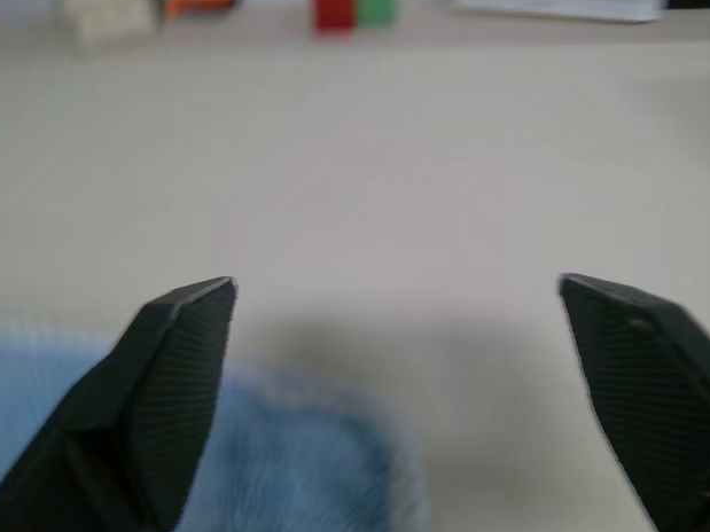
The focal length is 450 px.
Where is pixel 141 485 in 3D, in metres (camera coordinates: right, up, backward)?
(-0.029, -0.030, -0.062)

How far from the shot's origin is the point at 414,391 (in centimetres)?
12.9

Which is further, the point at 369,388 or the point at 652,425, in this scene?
the point at 369,388

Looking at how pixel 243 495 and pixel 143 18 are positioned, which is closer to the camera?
pixel 243 495

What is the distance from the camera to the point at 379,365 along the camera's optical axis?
13.6 cm

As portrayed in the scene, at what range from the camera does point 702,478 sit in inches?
2.43

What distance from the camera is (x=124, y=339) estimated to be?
6.7 centimetres

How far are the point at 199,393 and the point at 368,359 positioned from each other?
6.7 cm

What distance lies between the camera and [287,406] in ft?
0.41

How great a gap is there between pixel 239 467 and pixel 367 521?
3.5cm

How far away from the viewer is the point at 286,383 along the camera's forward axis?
130mm

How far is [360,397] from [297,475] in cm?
2.7

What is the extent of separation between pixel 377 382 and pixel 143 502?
0.255 feet

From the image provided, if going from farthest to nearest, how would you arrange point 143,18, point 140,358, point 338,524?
point 143,18, point 338,524, point 140,358

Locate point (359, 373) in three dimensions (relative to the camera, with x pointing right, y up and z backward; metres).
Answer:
(0.001, -0.032, -0.134)

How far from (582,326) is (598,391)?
1.3 cm

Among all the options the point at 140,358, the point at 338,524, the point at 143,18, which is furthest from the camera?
the point at 143,18

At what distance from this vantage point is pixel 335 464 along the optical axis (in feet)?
0.37

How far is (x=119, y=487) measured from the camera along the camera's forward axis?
0.199 ft

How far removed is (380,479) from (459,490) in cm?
1.9

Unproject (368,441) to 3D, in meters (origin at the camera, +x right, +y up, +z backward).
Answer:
(0.004, -0.045, -0.117)

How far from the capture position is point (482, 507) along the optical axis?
0.330 feet

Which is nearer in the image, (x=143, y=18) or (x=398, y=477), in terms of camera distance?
(x=398, y=477)
